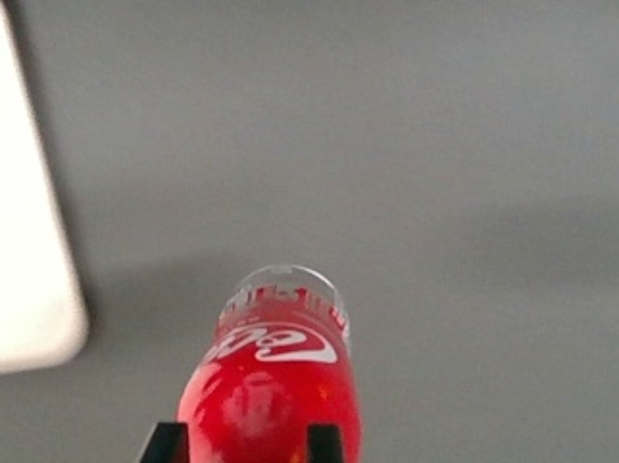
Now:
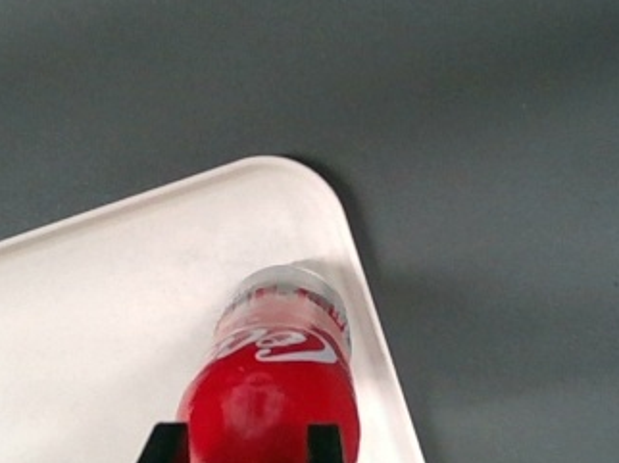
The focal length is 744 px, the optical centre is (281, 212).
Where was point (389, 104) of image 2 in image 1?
out of view
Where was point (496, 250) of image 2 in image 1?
[111, 57]
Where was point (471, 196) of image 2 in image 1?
[97, 18]
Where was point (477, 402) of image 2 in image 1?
[91, 158]
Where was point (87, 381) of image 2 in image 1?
out of view
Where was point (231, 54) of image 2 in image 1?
out of view
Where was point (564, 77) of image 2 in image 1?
out of view
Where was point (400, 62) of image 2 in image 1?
out of view
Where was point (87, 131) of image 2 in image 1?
out of view
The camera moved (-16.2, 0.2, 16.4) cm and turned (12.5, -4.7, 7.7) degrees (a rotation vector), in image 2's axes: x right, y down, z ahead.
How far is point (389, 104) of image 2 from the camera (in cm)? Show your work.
Same point in image 1: out of view, so can't triangulate
Estimated depth ≈ 31.2 cm
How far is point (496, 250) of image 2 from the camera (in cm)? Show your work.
Same point in image 1: (111, 57)
Lens distortion: small
Corrected for the turn = (111, 57) rotated by (-12.5, 4.7, -7.7) degrees = (169, 241)
Parallax in x = 169 - 496 = -327 px
Pixels from centre = 169 - 281 = -112 px
Depth = (focal length * move right - pixels from centre * move ahead) / parallax = (744 * (-16.2) - (-112) * 16.4) / (-327) = (-12052.8 - (-1836.8)) / (-327) = -10216 / (-327) = 31.2 cm
